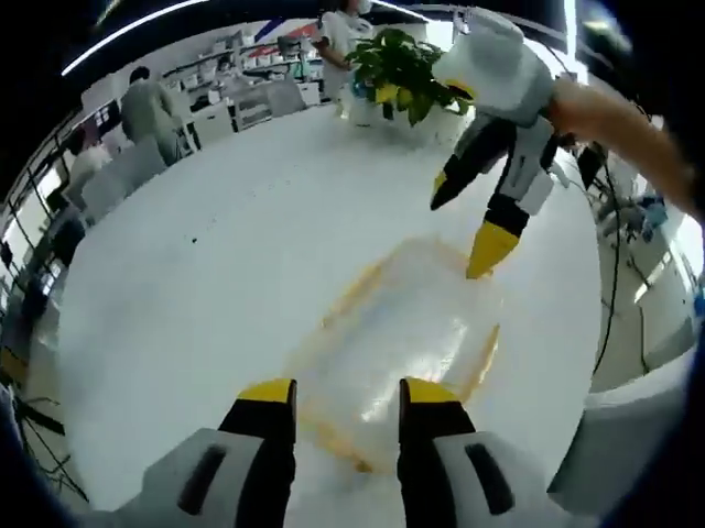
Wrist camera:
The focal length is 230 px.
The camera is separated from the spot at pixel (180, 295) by 11 inches.
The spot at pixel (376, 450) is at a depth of 6 inches.
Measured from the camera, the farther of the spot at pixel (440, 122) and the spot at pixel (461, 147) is the spot at pixel (440, 122).
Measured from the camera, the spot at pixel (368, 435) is 7 inches away.
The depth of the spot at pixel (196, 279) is 11 inches.
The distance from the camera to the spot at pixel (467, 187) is 16 inches.
